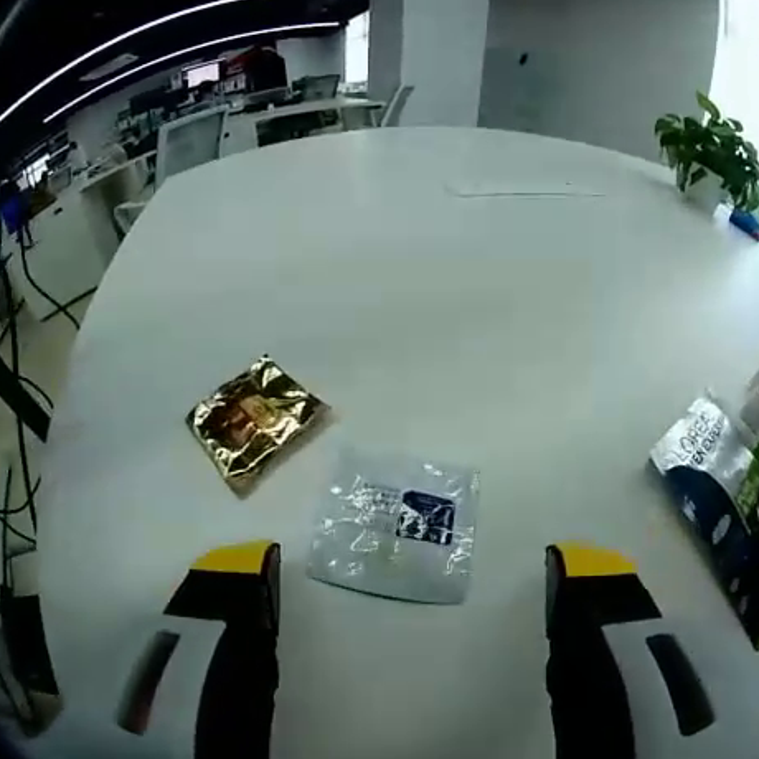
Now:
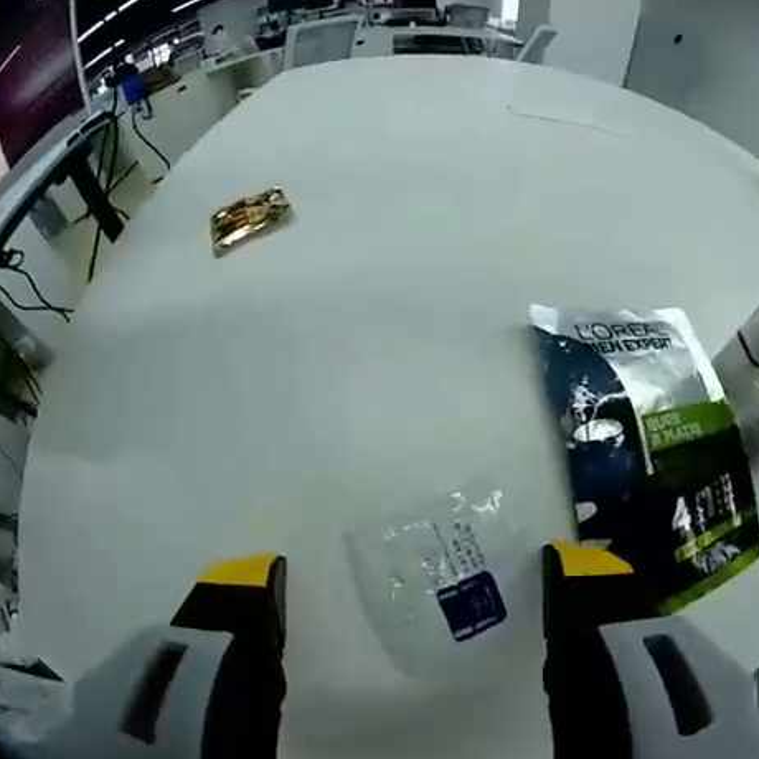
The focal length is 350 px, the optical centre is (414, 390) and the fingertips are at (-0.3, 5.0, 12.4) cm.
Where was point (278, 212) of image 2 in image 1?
[298, 407]
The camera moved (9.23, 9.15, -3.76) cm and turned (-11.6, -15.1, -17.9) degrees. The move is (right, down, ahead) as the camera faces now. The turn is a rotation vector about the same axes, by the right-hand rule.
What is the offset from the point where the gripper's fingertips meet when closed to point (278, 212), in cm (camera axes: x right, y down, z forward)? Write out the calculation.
Match in image 1: (298, 407)
Lens distortion: too large to triangulate
Estimated depth: about 21.7 cm
Right of the camera: about -10.0 cm
Down from the camera: about -13.0 cm
From the fingertips = (right, down, depth) - fingertips = (-10.0, -13.0, 21.7) - (-0.3, 5.0, 12.4) = (-9.7, -18.0, 9.3) cm
Between the fingers? no
